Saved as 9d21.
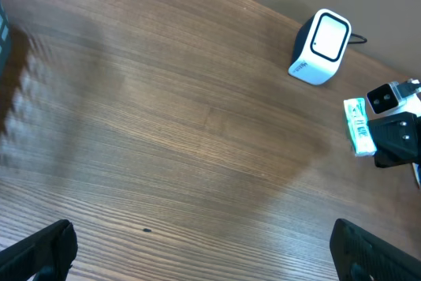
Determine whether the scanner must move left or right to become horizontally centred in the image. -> left
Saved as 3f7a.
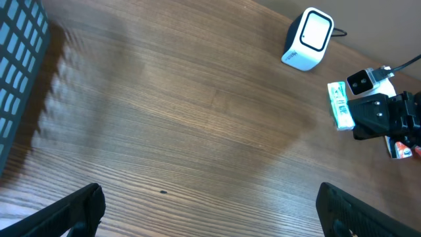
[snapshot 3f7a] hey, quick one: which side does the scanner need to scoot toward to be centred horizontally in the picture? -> left
